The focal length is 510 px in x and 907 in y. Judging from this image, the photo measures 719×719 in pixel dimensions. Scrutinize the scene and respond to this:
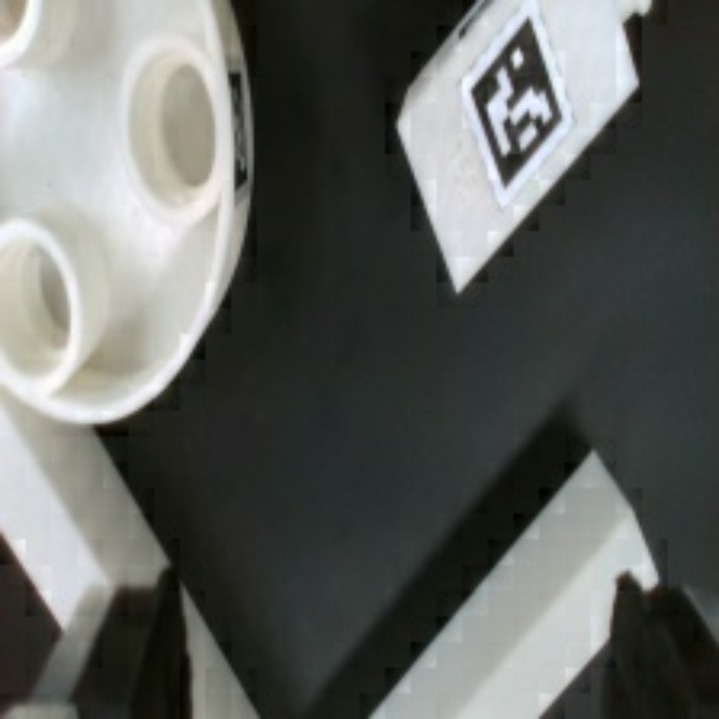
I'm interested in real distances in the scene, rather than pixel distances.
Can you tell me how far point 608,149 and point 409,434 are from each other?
0.095 metres

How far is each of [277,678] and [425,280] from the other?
11.5cm

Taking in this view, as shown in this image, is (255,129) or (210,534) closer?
(255,129)

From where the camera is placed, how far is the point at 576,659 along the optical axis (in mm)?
186

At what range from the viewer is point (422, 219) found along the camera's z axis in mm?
188

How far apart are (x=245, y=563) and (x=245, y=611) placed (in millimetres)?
13

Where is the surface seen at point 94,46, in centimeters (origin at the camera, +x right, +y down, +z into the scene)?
(-8.7, -5.6, 16.4)

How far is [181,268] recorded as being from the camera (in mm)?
174

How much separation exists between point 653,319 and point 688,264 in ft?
0.056

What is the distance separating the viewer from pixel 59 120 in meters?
0.167

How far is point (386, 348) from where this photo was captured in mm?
196

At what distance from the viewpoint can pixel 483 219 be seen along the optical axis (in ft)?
0.509

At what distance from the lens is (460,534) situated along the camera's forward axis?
210 mm

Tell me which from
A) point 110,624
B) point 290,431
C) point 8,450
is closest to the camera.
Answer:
point 110,624

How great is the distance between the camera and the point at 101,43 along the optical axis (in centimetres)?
16.4

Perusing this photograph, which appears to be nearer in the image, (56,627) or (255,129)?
(255,129)

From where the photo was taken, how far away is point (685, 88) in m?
0.185

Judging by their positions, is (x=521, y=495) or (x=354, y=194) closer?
(x=354, y=194)

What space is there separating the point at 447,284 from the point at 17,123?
0.494ft

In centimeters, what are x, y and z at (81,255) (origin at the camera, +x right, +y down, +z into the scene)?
(-9.0, -1.8, 16.3)

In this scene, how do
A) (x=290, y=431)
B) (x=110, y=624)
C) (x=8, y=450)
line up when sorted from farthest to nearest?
(x=290, y=431) → (x=8, y=450) → (x=110, y=624)

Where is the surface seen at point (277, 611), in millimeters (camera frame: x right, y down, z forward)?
(-36, 61, 213)

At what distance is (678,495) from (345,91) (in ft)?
0.541
